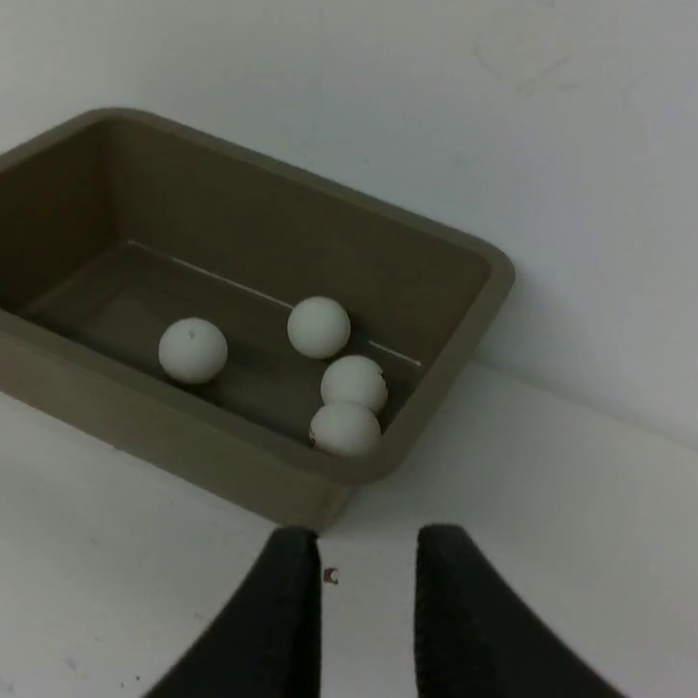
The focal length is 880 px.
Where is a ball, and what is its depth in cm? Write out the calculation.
Position in the image: (192, 342)
Edge pixels: (158, 351), (227, 351)
Size in pixels = 227 - 158 = 69 px
Actual size: about 4.0 cm
Depth = focal length * actual size / size in pixels = 880 * 4.0 / 69 = 51.0 cm
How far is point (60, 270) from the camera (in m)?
0.59
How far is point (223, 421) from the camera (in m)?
0.40
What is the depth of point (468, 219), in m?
0.55
